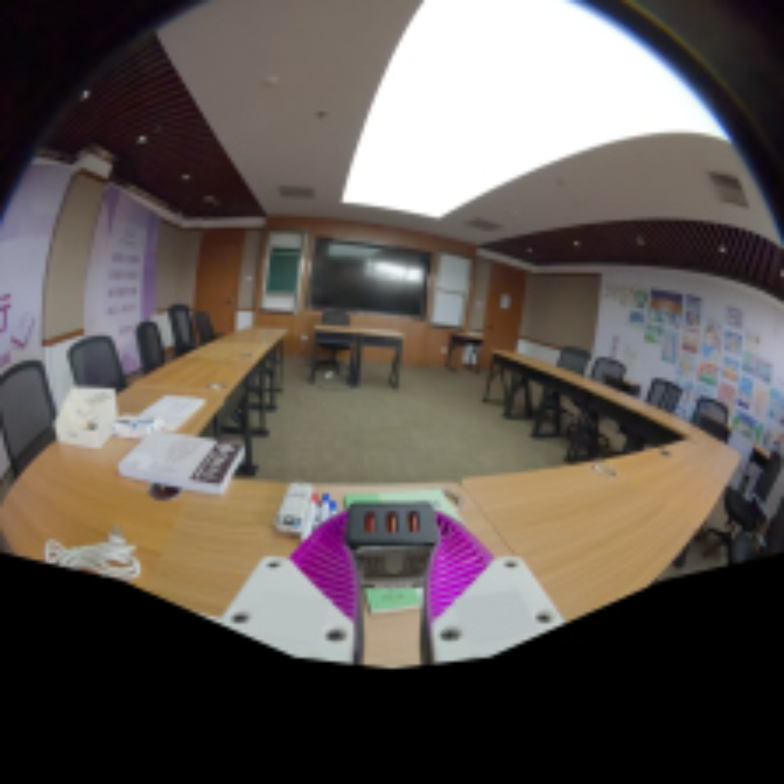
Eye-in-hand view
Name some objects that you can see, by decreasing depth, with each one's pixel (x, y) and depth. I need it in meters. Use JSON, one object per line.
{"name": "wooden door", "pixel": [505, 292], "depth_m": 6.269}
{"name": "whiteboard", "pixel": [446, 309], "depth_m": 5.953}
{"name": "whiteboard", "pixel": [453, 274], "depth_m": 5.792}
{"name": "black flat screen", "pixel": [344, 274], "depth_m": 5.273}
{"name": "wooden door", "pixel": [218, 267], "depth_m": 4.682}
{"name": "black office chair", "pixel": [334, 344], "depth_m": 4.276}
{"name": "black office chair", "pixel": [572, 358], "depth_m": 3.949}
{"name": "black office chair", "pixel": [204, 330], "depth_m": 2.867}
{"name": "black office chair", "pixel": [586, 439], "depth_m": 2.691}
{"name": "black office chair", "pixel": [183, 334], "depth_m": 2.303}
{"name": "black office chair", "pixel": [148, 341], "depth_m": 1.597}
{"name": "thick white book", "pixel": [173, 411], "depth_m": 0.830}
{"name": "thick white book", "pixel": [194, 463], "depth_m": 0.564}
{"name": "green sticky note", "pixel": [383, 600], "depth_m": 0.355}

